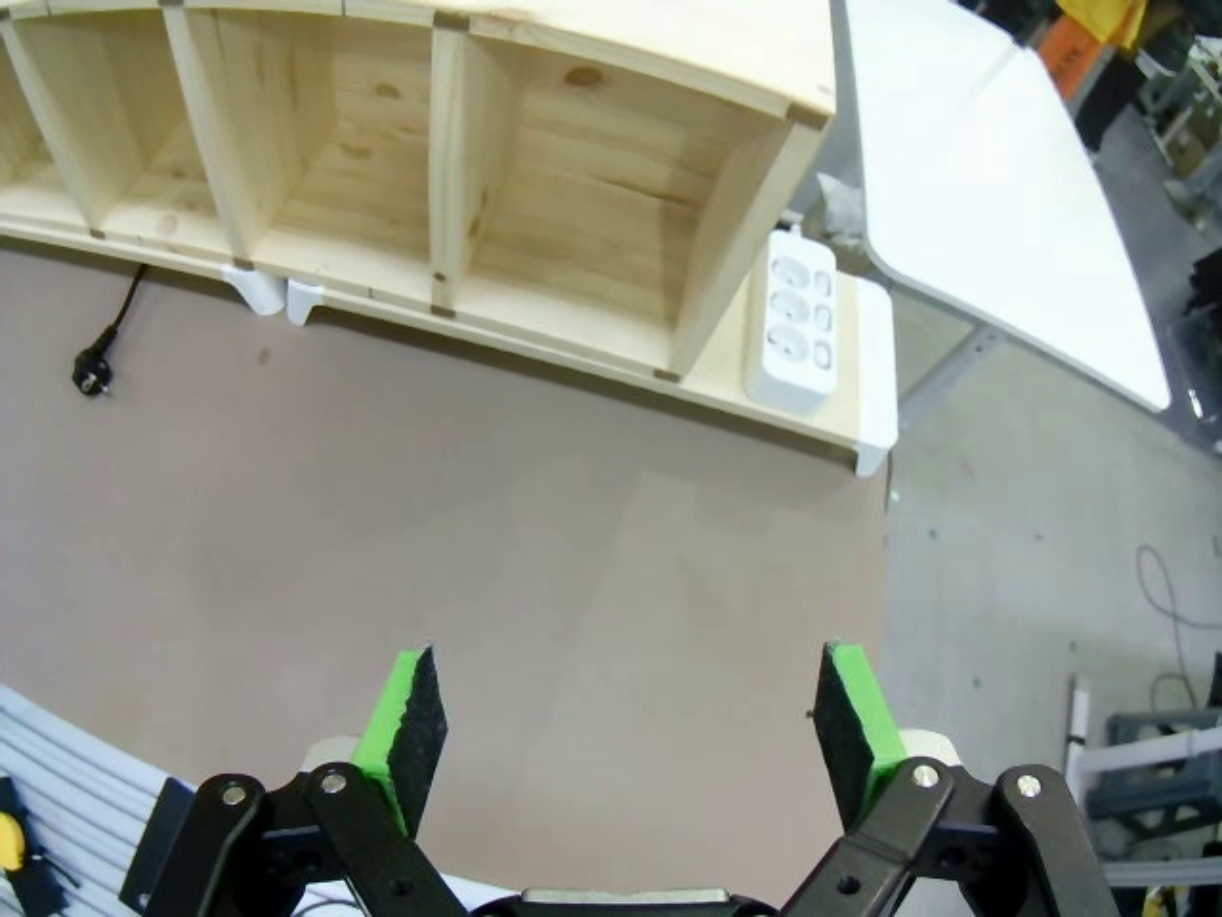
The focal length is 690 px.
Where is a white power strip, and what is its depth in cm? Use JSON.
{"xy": [791, 310], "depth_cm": 57.7}
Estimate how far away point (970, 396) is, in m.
1.923
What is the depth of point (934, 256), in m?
0.814
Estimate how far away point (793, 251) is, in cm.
61.0
